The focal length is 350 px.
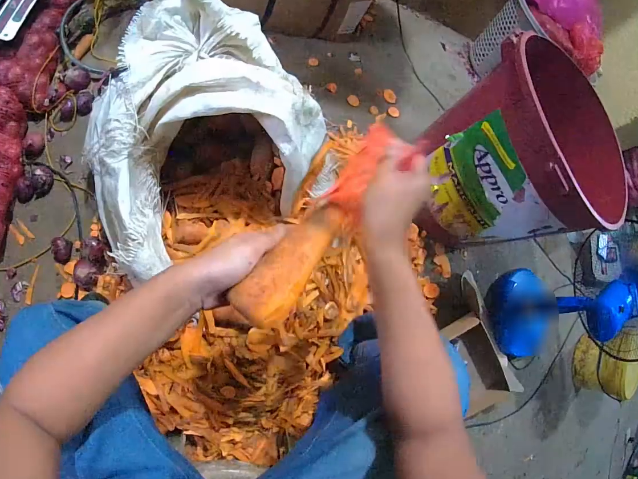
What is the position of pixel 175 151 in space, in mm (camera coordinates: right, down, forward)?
(-349, -224, 803)

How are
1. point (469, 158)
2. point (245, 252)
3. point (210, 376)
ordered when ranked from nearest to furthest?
1. point (245, 252)
2. point (210, 376)
3. point (469, 158)

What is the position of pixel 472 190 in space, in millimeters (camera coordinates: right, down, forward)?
(358, -113, 752)

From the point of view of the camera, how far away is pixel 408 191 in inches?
12.88

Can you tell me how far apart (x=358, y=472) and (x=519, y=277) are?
104.1cm

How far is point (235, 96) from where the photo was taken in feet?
1.594

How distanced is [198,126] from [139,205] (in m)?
0.363

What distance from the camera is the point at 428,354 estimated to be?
0.314 meters

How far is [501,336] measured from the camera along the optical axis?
1062mm

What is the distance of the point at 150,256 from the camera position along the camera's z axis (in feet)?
1.787

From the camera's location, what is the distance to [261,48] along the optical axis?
0.545m

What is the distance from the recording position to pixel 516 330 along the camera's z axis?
3.553 feet

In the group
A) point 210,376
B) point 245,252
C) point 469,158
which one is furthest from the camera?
point 469,158

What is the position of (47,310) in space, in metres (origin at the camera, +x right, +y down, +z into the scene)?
(-0.281, 0.073, 0.282)

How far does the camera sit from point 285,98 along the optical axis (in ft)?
1.587

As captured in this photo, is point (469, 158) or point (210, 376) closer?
point (210, 376)

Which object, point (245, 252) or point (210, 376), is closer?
point (245, 252)

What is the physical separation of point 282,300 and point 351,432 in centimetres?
20.9

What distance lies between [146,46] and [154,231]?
13.55 inches

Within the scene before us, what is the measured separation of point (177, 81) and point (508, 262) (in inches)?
44.44

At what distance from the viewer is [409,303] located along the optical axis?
32.6 cm

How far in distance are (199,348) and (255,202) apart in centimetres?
29.9
